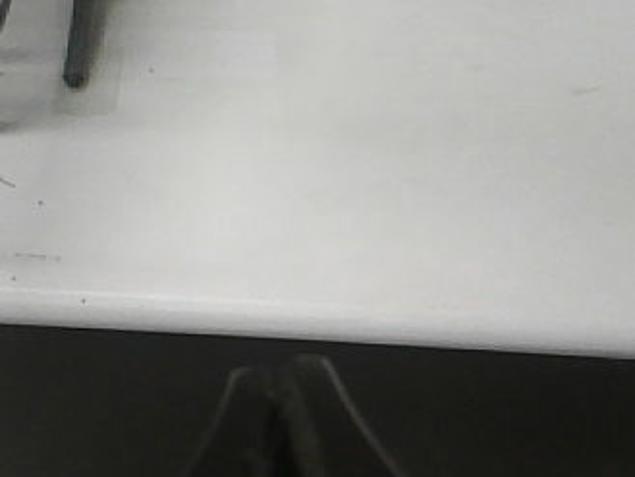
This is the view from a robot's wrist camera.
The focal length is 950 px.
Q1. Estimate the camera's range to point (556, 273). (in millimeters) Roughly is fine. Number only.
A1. 411

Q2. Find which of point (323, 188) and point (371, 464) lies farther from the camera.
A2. point (323, 188)

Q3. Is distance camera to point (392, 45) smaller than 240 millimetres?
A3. No.

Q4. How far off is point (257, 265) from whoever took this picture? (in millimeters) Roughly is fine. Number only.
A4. 409

